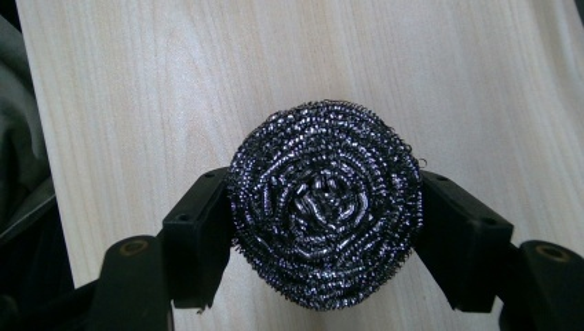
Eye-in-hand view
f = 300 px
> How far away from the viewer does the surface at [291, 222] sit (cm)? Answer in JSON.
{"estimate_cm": 7.0}
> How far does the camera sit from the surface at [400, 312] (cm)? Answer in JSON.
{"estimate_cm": 12.6}
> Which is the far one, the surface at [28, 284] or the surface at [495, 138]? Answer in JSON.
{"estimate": "surface at [28, 284]"}
